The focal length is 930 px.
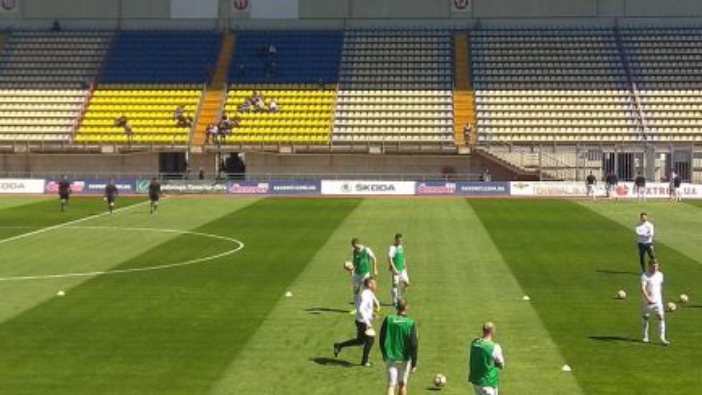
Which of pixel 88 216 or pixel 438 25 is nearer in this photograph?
pixel 88 216

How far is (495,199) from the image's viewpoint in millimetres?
50797

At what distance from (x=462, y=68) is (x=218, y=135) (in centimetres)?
1858

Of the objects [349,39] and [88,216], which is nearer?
[88,216]

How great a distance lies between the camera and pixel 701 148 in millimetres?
57397

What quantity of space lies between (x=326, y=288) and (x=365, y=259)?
6077 mm

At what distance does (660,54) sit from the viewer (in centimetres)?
6674

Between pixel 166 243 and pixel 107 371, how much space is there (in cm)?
1596

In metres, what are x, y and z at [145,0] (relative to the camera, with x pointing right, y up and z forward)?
(-16.06, 15.38, 71.64)

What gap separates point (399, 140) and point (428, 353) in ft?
144

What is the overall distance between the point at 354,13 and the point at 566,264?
155ft

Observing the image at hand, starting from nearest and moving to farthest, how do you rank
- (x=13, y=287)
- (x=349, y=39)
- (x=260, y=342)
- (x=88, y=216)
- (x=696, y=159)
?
1. (x=260, y=342)
2. (x=13, y=287)
3. (x=88, y=216)
4. (x=696, y=159)
5. (x=349, y=39)

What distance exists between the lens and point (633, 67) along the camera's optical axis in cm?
6587

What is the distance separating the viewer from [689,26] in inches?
2722

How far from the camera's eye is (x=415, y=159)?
59.9 metres

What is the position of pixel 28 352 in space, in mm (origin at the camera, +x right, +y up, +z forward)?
(-5860, -2801, 16869)

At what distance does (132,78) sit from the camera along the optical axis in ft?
219

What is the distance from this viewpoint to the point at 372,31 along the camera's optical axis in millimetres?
70772

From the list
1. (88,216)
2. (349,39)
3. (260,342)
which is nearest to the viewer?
(260,342)

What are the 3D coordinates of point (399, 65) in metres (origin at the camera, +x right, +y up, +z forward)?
(3.53, 9.67, 67.39)

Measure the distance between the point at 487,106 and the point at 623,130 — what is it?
9.06m

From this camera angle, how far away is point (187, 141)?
60435 millimetres

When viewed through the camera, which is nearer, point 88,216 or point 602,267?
point 602,267
